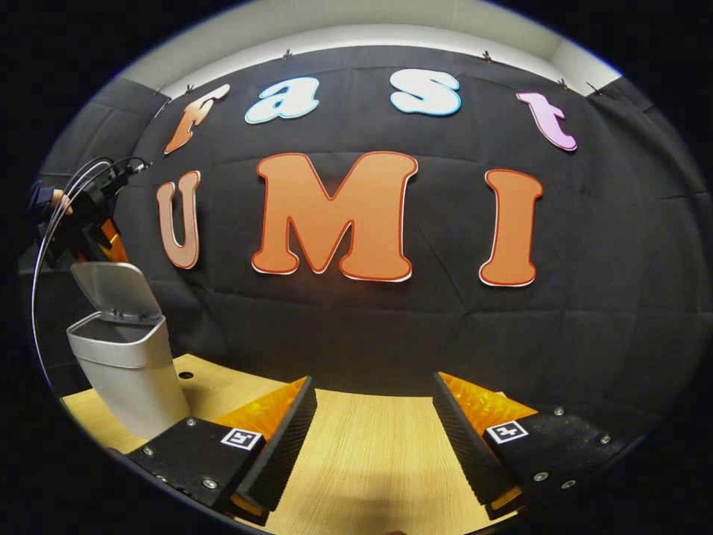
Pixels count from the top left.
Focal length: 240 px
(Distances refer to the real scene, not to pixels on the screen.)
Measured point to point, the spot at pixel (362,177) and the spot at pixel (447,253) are 24.9 centimetres apart.
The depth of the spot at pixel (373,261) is 47.2 centimetres.
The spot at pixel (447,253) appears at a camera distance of 45.7 centimetres.
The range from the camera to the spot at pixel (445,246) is 45.6 centimetres.
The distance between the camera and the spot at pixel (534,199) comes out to 41.5 centimetres.
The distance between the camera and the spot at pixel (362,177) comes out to 45.9 centimetres.
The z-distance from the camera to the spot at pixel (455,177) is 44.0 centimetres.
